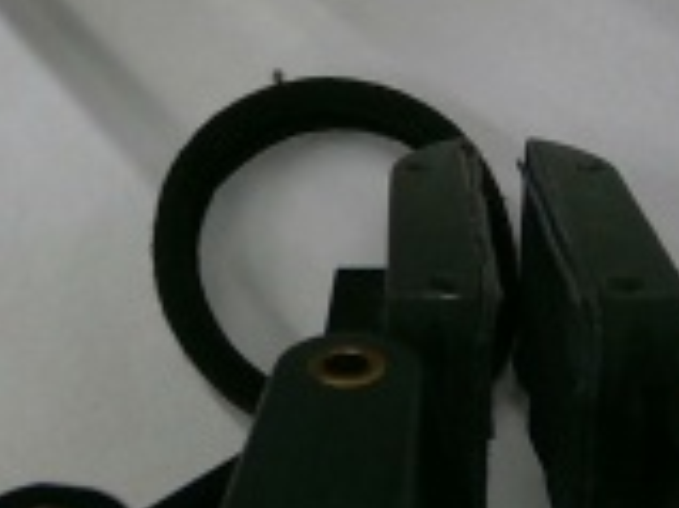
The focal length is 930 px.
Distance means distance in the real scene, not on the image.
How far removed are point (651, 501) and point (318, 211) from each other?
6.2 cm

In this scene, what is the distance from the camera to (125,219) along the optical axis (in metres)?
0.131

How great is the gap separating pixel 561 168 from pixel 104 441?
0.217 feet

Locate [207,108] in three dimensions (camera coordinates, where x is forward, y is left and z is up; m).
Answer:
(0.135, 0.019, 0.021)

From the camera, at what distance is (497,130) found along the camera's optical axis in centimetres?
12.3

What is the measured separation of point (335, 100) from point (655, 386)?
60 millimetres

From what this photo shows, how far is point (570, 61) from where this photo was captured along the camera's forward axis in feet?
0.409

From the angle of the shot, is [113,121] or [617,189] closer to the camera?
[617,189]

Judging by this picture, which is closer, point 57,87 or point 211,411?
point 211,411

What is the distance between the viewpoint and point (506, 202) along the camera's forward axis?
0.100m

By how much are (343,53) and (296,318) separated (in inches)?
1.61

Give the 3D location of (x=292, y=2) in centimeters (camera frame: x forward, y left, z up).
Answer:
(14.0, 0.7, 3.8)

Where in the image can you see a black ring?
[245, 224]

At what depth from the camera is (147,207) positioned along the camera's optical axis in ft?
0.430

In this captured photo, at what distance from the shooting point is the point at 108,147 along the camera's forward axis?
0.448 ft

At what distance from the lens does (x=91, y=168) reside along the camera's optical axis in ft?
0.446

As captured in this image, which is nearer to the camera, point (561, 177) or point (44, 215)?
point (561, 177)

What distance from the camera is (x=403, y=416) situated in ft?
0.208
